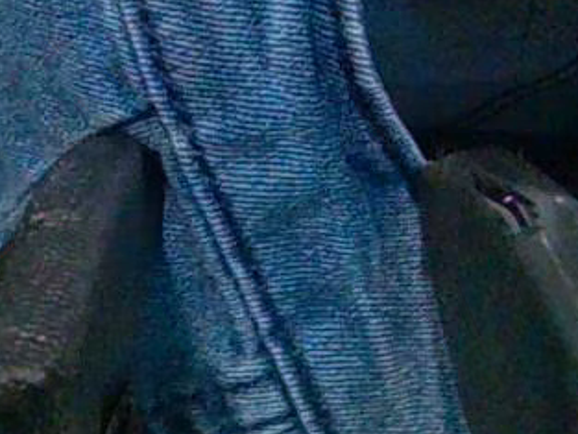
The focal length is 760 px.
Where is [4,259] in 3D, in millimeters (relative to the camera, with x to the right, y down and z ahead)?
(-27, 4, 70)

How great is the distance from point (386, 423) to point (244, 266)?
31 millimetres

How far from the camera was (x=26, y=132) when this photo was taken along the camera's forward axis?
0.368 feet

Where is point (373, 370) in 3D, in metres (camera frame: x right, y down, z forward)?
(0.012, 0.021, 0.109)

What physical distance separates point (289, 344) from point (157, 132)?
0.034m

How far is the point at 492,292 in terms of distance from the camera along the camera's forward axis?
0.082m

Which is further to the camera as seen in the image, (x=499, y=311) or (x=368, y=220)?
(x=368, y=220)

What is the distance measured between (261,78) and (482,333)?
40mm

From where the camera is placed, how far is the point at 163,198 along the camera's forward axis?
0.335ft

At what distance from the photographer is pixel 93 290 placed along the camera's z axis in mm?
68

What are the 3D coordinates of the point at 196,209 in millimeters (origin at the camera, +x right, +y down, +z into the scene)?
(-12, -1, 98)

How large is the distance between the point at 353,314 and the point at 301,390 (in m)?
0.013

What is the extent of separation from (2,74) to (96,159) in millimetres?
31

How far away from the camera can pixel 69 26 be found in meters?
0.097

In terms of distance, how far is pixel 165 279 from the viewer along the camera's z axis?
108 mm

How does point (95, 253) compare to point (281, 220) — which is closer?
point (95, 253)

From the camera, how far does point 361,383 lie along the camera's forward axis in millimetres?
109

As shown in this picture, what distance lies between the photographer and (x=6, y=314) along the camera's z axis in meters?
0.063

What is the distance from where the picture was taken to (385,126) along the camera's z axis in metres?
0.104

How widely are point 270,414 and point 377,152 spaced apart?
40 millimetres
